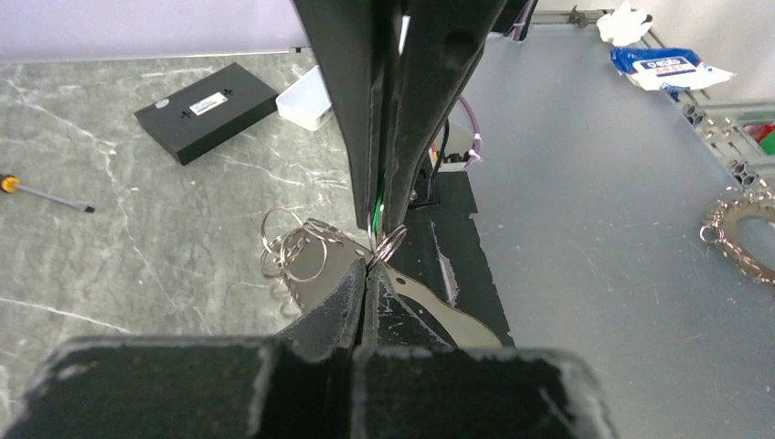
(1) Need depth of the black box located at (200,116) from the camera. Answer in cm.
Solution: 51.0cm
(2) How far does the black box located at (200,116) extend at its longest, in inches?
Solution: 6.3in
